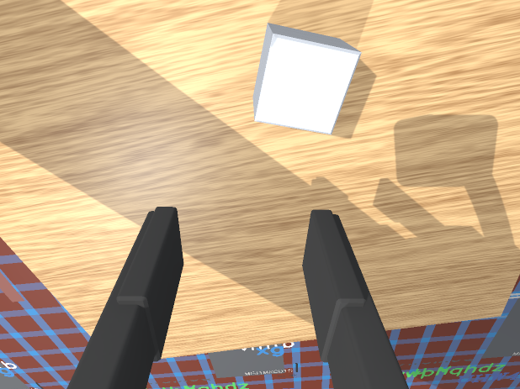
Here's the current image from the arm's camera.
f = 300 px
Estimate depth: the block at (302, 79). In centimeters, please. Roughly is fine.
about 12 cm
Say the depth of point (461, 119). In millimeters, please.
about 174 mm
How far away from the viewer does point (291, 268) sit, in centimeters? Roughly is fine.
about 24 cm
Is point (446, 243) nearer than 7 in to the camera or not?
nope
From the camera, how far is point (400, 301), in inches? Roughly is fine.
about 11 in
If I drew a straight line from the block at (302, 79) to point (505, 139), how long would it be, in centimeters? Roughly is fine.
about 14 cm
